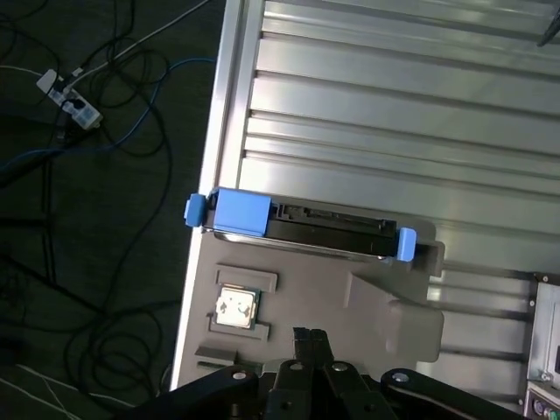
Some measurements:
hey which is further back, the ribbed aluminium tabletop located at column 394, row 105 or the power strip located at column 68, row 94 power strip
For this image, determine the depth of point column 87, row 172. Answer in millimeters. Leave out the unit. 1118
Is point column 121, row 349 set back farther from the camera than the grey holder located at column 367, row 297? Yes
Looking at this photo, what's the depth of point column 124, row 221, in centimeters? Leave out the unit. 112.0
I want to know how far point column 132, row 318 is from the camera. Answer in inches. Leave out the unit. 44.0
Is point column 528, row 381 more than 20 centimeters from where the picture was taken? Yes
